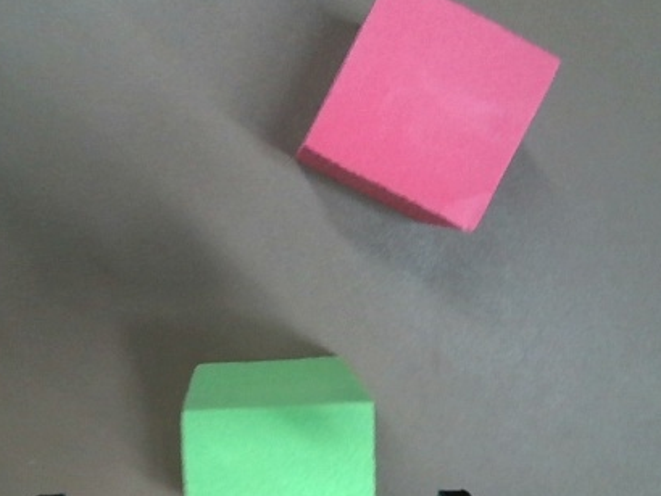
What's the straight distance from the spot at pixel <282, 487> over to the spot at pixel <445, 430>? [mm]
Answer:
91mm
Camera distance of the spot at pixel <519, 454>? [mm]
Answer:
266mm
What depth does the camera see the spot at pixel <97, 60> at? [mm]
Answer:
239mm
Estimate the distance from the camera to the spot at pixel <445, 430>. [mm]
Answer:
262mm
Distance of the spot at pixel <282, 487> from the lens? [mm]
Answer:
196mm
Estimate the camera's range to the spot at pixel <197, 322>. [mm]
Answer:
249mm
